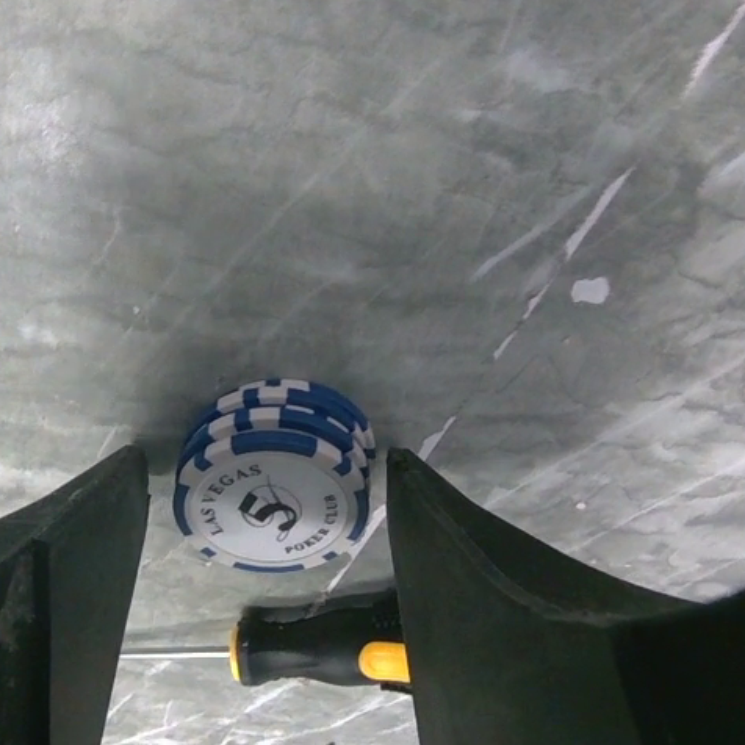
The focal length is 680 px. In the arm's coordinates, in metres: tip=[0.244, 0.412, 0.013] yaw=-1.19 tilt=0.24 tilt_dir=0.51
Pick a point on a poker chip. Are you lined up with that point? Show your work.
Poker chip: pixel (269, 506)
Spot straight below the gripper: (263, 456)
Gap right in the image ≈ 0.003 m
Gap up in the image ≈ 0.003 m
Image right, in the arm's axes = (cos(yaw), sin(yaw)) = (cos(-1.19), sin(-1.19)) = (0.372, -0.928)
Image up, in the arm's axes = (-sin(yaw), cos(yaw)) = (0.928, 0.372)
Move = gap right · image right + gap up · image up = 0.003 · (0.372, -0.928) + 0.003 · (0.928, 0.372) = (0.004, -0.002) m
Goal = tip + move = (0.244, 0.412) + (0.004, -0.002) = (0.248, 0.410) m
Length of the move = √(0.004² + (-0.002)²) = 0.004 m
Lined up (within 0.02 m)? 0.004 < 0.02, so yes
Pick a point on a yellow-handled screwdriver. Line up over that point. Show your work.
Yellow-handled screwdriver: pixel (329, 644)
Spot straight below the gripper: (263, 456)
Gap right in the image ≈ 0.017 m
Gap up in the image ≈ -0.055 m
Image right, in the arm's axes = (cos(yaw), sin(yaw)) = (cos(-1.19), sin(-1.19)) = (0.372, -0.928)
Image up, in the arm's axes = (-sin(yaw), cos(yaw)) = (0.928, 0.372)
Move = gap right · image right + gap up · image up = 0.017 · (0.372, -0.928) + (-0.055) · (0.928, 0.372) = (-0.045, -0.036) m
Goal = tip + move = (0.244, 0.412) + (-0.045, -0.036) = (0.199, 0.376) m
Length of the move = √((-0.045)² + (-0.036)²) = 0.058 m
Lined up before the move (within 0.02 m)? 0.058 ≥ 0.02, so no
